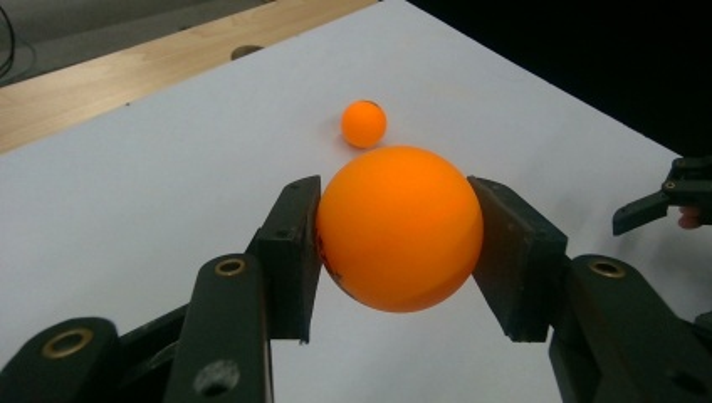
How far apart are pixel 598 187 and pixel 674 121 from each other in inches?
13.23

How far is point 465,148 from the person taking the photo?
0.357m

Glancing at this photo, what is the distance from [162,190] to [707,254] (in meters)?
0.471

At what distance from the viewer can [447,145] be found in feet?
1.166

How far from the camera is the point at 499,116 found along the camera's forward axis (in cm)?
39.7

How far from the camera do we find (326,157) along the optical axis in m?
0.316

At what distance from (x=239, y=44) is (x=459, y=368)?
0.405m

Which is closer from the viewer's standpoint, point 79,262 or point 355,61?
point 79,262

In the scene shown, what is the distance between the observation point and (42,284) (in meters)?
0.217

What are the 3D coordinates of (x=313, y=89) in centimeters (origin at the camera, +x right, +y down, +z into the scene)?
(-4.3, -11.3, 36.7)

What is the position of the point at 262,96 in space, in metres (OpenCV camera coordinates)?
(-0.089, -0.101, 0.348)

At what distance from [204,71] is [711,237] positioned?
531 millimetres

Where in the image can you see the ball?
[398,227]

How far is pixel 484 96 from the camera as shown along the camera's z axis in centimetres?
41.5

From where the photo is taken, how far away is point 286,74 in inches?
14.72

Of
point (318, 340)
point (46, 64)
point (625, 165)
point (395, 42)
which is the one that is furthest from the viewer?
point (46, 64)

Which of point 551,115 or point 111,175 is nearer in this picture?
point 111,175

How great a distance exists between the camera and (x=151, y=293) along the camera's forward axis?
22.5cm
